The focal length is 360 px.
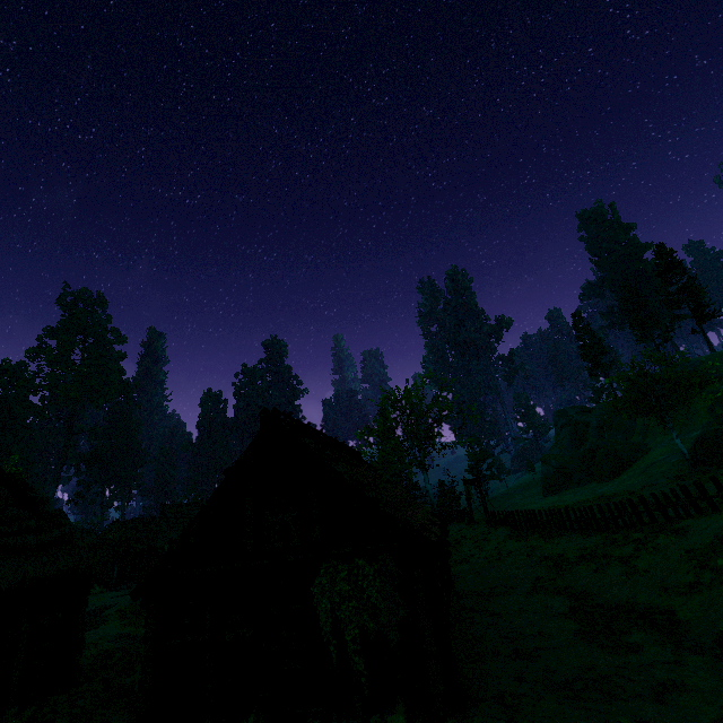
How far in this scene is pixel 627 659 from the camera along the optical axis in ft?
31.0

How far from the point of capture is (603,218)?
250 feet

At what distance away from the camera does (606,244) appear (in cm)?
7581

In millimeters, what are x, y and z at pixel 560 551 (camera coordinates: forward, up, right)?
(18656, -9824, 10290)

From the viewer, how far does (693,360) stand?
145ft

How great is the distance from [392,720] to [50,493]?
265 feet

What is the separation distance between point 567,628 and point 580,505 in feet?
68.2

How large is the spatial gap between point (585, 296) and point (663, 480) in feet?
197

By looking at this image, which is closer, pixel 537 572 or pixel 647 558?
pixel 647 558

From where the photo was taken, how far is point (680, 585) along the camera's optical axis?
11.8 m

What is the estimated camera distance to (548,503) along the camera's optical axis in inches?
1529

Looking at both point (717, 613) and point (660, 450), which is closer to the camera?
point (717, 613)

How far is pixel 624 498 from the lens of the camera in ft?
90.4

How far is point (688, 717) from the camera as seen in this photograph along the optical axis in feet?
22.8

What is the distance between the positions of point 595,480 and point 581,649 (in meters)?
40.5

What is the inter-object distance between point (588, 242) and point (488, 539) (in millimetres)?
77599

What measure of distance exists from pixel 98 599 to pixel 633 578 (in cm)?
3655

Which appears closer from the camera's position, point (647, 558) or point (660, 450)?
point (647, 558)

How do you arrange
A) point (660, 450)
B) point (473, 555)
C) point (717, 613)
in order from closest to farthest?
point (717, 613) → point (473, 555) → point (660, 450)

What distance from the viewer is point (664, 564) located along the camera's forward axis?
13125mm

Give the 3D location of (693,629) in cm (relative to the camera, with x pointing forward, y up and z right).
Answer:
(1031, -765, 946)

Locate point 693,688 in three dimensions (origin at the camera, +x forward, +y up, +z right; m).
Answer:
(7.82, -7.07, 7.17)

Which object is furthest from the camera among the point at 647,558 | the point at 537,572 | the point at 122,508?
the point at 122,508
